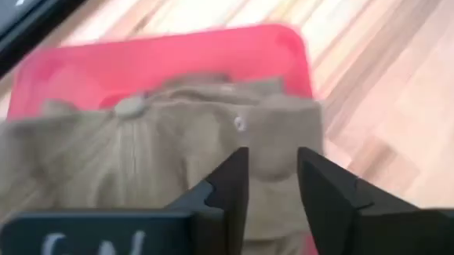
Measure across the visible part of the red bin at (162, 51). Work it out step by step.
True span ≈ 27.4 cm
Edge pixels: (15, 79), (307, 59)
Span in the image = √((307 - 15)² + (79 - 59)²) = 293 px
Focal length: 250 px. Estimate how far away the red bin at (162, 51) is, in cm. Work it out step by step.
Depth = focal length × true span / span in the image = 250 × 27.4 / 293 = 23.4 cm
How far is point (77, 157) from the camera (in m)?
0.164
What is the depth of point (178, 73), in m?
0.233
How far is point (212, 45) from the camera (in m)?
0.238
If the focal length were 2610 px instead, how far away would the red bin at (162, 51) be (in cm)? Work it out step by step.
Depth = focal length × true span / span in the image = 2610 × 27.4 / 293 = 244.1 cm
